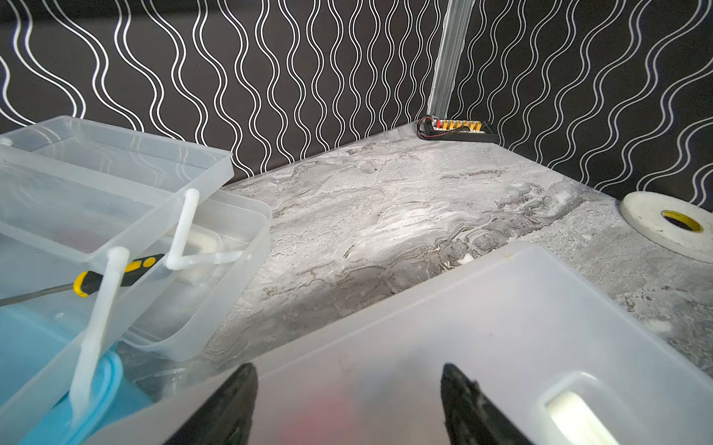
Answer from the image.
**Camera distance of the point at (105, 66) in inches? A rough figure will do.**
11 inches

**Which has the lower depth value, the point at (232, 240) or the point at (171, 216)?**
The point at (171, 216)

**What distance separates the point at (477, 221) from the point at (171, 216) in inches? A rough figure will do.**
13 inches

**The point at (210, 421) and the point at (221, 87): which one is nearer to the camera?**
The point at (210, 421)

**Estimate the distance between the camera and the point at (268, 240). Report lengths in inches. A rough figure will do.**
11 inches

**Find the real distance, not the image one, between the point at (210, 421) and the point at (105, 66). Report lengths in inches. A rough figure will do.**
16 inches

